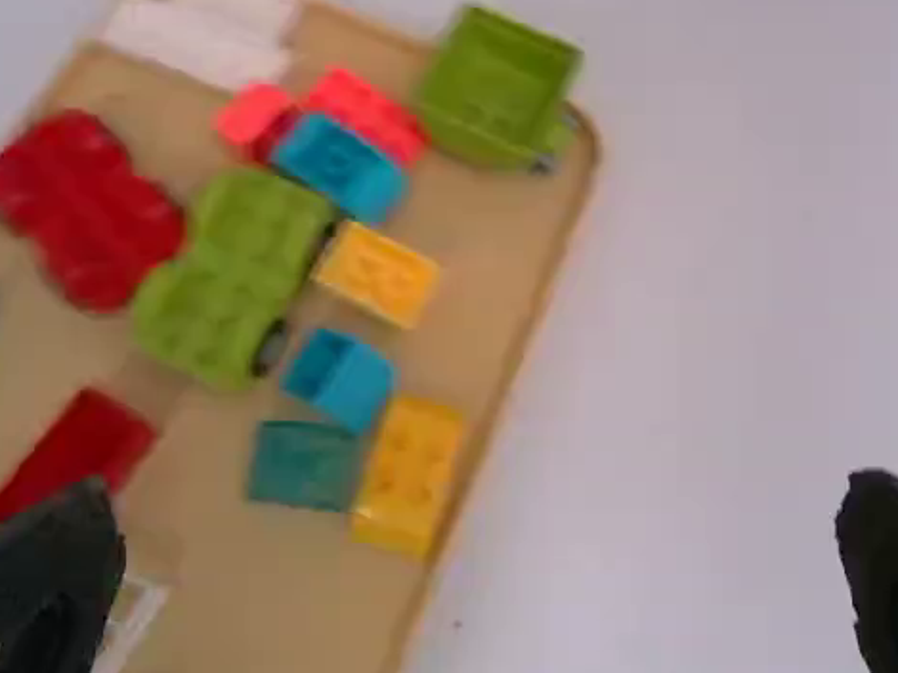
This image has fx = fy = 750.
[request] With depth held fixed, what translation aligns the gripper with the block tray @ (299, 601) in inches? Return JSON. Positive means right and up.
[reply] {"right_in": -2.9, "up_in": -7.5}
[request] How far forward must the end effector still travel before its fingertips come level with the block tray @ (299, 601) in inches? Return JSON.
[reply] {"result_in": 5.4}
